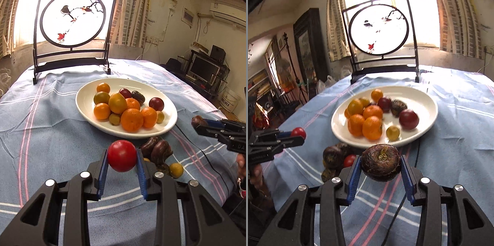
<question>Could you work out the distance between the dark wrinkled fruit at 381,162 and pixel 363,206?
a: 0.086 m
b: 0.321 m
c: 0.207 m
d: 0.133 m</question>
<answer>a: 0.086 m</answer>
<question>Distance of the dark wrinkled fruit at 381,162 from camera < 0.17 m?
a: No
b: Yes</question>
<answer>b: Yes</answer>
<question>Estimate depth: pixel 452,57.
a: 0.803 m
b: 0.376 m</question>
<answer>a: 0.803 m</answer>
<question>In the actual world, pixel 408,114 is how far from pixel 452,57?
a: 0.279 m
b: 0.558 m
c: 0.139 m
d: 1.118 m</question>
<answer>d: 1.118 m</answer>
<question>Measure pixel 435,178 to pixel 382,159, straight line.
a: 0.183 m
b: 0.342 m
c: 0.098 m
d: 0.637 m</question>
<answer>c: 0.098 m</answer>
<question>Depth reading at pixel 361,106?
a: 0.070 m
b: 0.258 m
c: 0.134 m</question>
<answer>b: 0.258 m</answer>
